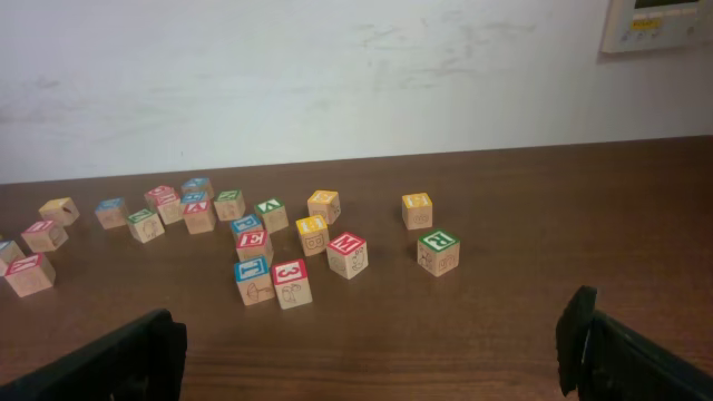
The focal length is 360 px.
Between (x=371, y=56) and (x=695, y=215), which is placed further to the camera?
(x=371, y=56)

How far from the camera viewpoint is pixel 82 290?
389mm

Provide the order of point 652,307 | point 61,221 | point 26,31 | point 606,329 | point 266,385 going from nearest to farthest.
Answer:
point 606,329, point 266,385, point 652,307, point 61,221, point 26,31

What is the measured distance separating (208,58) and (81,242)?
1.047 feet

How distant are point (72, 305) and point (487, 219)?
1.516ft

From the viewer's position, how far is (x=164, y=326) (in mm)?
84

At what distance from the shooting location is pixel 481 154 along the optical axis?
0.600 meters

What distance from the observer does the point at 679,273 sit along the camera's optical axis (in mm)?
329

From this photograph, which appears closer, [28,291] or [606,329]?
[606,329]

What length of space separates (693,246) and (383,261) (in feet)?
1.017

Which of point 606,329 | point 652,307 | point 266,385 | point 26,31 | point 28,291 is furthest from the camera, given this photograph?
point 26,31

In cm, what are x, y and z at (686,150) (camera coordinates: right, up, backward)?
(50.5, 7.4, -54.2)

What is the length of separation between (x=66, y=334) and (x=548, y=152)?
668mm

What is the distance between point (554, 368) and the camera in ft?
0.855

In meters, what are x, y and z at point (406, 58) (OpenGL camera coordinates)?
(0.079, 0.213, -0.543)

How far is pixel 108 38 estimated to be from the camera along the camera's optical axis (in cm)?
55.1

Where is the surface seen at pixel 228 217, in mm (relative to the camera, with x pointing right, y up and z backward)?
(-167, -24, -485)

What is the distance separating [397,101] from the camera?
1.892 feet

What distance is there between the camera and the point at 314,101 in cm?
58.4

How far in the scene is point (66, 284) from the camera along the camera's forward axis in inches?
15.72

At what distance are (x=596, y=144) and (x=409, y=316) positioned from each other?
0.489m

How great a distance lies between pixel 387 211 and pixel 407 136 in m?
0.185

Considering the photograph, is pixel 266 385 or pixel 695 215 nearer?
pixel 266 385
